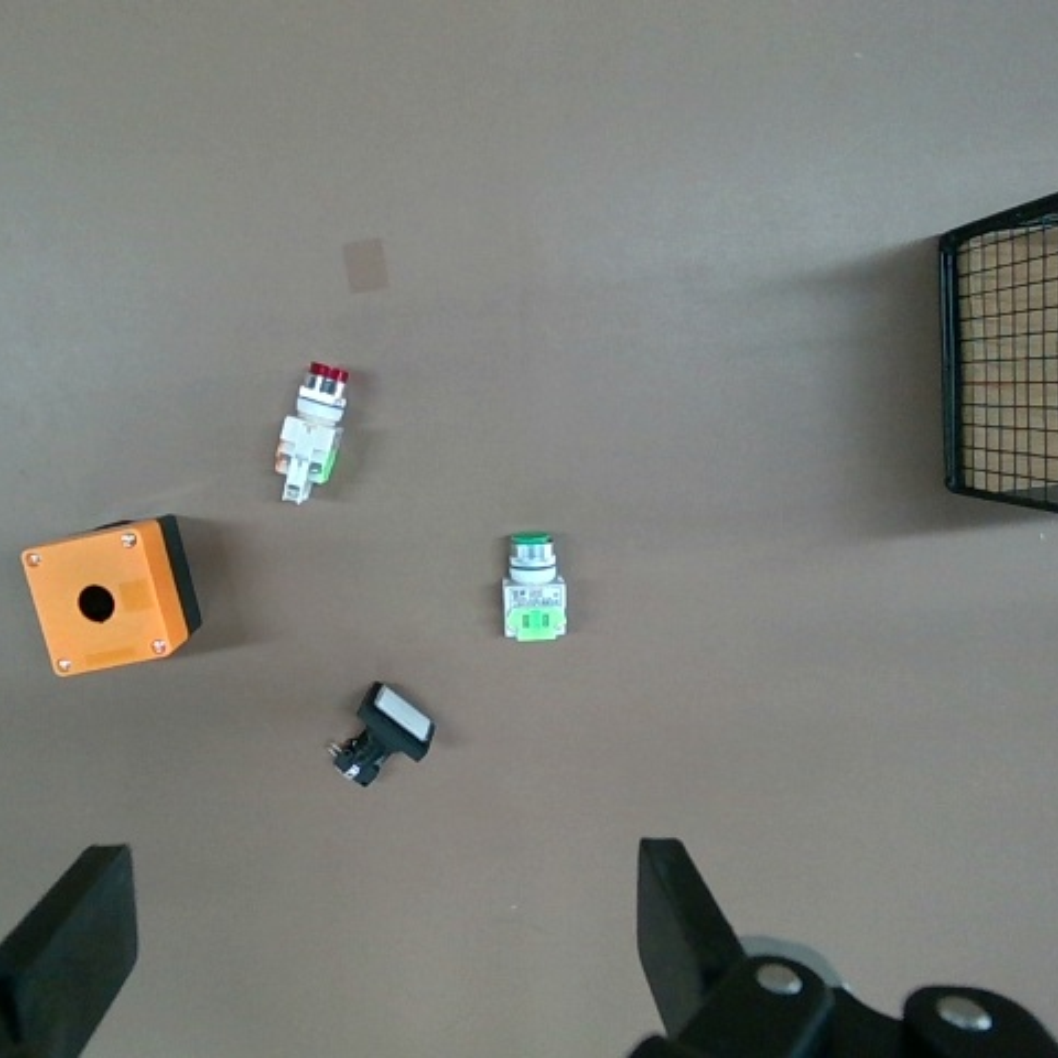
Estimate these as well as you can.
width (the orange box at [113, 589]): 9 cm
